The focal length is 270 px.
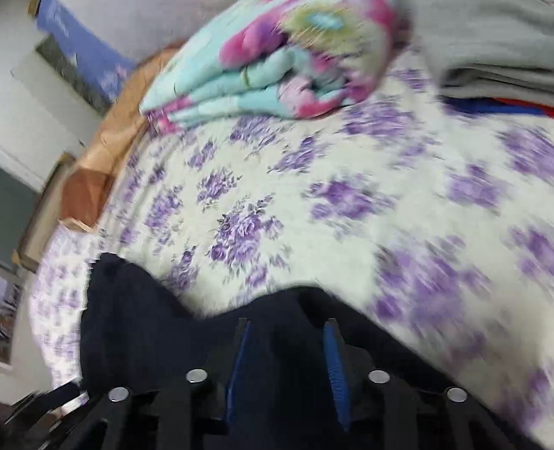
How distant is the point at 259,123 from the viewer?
31.5 centimetres

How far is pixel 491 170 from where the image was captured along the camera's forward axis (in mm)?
150

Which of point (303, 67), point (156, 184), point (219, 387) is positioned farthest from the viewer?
point (156, 184)

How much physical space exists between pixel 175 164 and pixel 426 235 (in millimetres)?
348

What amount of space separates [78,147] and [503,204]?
150.5 cm

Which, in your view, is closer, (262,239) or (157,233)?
(262,239)

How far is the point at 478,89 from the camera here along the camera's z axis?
170mm

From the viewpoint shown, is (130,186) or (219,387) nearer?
(219,387)

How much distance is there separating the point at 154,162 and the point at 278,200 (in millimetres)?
298

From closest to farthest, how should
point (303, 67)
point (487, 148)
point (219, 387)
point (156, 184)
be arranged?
point (219, 387) < point (487, 148) < point (303, 67) < point (156, 184)

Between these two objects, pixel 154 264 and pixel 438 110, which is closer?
pixel 438 110

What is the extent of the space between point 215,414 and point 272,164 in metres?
0.231

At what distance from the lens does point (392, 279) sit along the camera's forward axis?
0.153m

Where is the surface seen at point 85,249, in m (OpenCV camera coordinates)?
(-0.386, 0.035, 0.430)

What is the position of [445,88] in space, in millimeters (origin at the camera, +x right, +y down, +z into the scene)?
(153, -135, 188)

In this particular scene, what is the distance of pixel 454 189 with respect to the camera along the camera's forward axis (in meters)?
0.160

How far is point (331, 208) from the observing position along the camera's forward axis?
0.202m

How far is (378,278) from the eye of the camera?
0.518 feet

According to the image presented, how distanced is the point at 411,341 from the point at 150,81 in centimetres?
70.9

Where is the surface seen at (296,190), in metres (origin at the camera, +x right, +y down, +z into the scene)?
(0.016, -0.030, 0.229)

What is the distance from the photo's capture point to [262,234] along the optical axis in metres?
0.221

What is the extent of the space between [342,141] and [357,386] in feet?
0.697

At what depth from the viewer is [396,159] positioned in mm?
196
